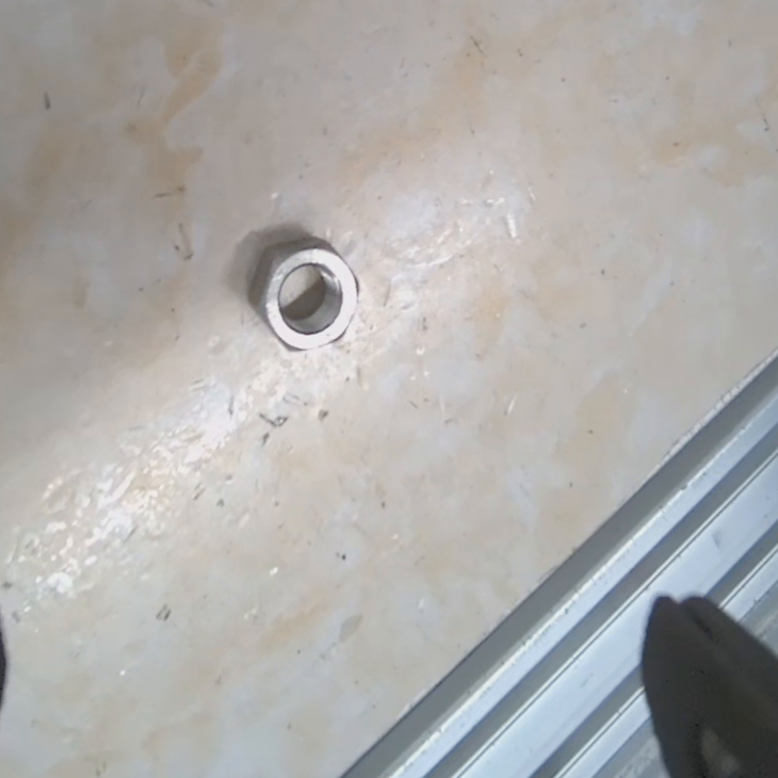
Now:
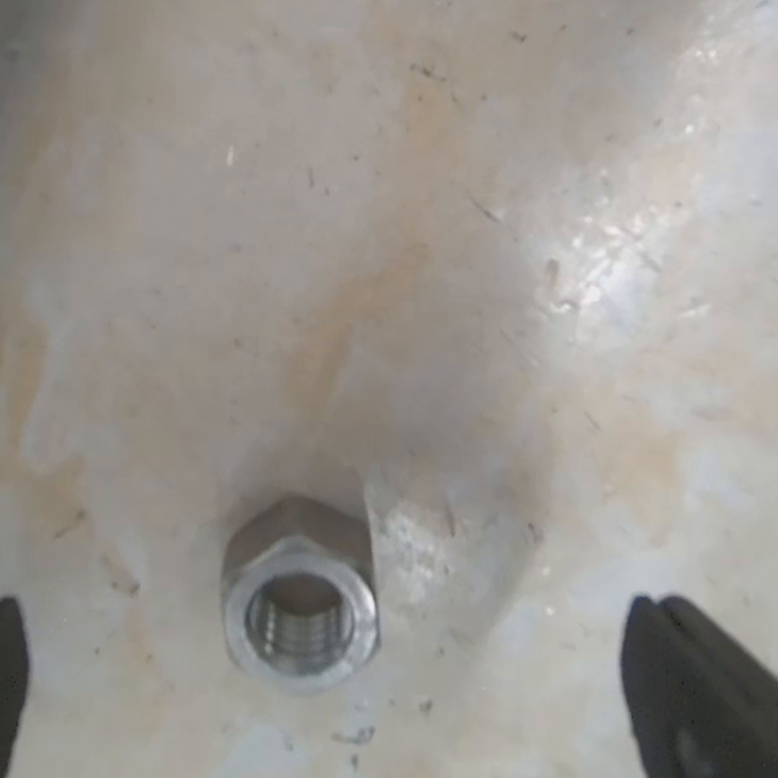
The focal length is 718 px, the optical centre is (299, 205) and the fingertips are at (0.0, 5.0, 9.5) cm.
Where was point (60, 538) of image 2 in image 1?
[158, 198]
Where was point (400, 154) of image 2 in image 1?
[447, 76]
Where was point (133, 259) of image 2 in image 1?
[292, 51]
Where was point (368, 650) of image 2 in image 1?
[315, 359]
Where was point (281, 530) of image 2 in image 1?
[314, 247]
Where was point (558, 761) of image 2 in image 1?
[379, 481]
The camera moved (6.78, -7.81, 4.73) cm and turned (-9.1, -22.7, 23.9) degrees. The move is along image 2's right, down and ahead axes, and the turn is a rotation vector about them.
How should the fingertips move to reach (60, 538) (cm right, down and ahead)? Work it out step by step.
Same point in image 1: (158, 198)
Lens distortion: small
Corrected for the turn = (158, 198) rotated by (9.1, 22.7, -23.9) degrees = (424, 84)
Shift in y = 84 - 538 = -454 px
Pixels from centre = 84 - 205 = -121 px
Depth = (focal length · move down - pixels from centre · move ahead) / shift = (718 · (-7.81) - (-121) · 4.73) / (-454) = (-5607.58 - (-572.33)) / (-454) = -5035.25 / (-454) = 11.1 cm
Right of the camera ≈ -3.7 cm
Down from the camera ≈ 4.8 cm
From the fingertips = (right, down, depth) - fingertips = (-3.7, 4.8, 11.1) - (0.0, 5.0, 9.5) = (-3.7, -0.2, 1.6) cm
Would closing now pinch that exact spot? no
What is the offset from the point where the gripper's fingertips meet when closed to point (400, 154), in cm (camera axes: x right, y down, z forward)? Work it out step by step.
Same point in image 1: (447, 76)
Lens distortion: small
Corrected for the turn = (447, 76) rotated by (9.1, 22.7, -23.9) degrees = (684, -206)
Shift in y = -206 - 154 = -360 px
Pixels from centre = -206 - 205 = -411 px
Depth = (focal length · move down - pixels from centre · move ahead) / shift = (718 · (-7.81) - (-411) · 4.73) / (-360) = (-5607.58 - (-1944.03)) / (-360) = -3663.55 / (-360) = 10.2 cm
Right of the camera = (x - centre x) · depth / focal length = (400 - 299) · 10.2 / 718 = 1.4 cm
Down from the camera = (y - centre y) · depth / focal length = (154 - 205) · 10.2 / 718 = -0.7 cm
From the fingertips = (right, down, depth) - fingertips = (1.4, -0.7, 10.2) - (0.0, 5.0, 9.5) = (1.4, -5.7, 0.7) cm
Would closing now pinch that exact spot? no
